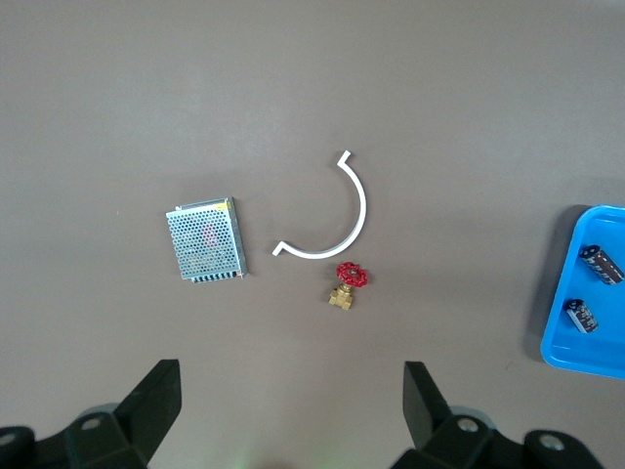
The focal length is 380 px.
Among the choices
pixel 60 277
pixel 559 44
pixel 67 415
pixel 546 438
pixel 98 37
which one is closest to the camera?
pixel 546 438

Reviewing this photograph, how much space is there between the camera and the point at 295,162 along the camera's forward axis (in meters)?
0.596

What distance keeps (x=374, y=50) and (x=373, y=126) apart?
10.9 cm

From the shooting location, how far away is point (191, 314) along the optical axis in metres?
0.657

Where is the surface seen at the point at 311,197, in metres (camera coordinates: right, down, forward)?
(-0.007, -0.065, 0.605)

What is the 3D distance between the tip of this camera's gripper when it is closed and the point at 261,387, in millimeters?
556

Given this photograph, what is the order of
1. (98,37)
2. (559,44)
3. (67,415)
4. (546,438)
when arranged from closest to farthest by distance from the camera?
(546,438) < (559,44) < (98,37) < (67,415)

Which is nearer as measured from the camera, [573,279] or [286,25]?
[286,25]

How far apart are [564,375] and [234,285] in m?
0.579

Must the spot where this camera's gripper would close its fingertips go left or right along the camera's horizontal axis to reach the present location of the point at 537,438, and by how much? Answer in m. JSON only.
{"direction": "right", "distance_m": 0.068}

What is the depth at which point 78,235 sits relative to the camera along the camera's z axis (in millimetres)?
643

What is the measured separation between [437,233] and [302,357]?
310mm

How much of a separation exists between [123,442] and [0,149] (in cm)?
73.7

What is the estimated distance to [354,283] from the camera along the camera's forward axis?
0.590m

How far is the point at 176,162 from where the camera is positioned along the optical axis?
0.608 m

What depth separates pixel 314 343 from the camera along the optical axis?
0.652 m

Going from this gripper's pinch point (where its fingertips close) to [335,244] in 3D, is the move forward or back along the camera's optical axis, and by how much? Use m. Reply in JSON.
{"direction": "forward", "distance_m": 0.453}

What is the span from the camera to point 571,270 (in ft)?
1.859

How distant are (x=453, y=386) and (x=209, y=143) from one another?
0.577 meters

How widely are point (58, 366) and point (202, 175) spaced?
0.457 metres

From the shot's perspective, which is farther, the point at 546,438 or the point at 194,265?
the point at 194,265

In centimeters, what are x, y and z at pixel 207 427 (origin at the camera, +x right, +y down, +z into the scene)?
(-20.1, 35.0, 69.8)

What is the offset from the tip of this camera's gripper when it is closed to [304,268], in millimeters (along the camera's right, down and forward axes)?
(-9, -13, 463)

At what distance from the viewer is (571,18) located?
532 millimetres

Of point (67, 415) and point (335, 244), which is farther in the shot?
point (67, 415)

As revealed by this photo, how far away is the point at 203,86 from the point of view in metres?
0.583

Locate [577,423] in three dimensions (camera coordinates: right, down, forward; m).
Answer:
(0.453, 0.319, 0.648)
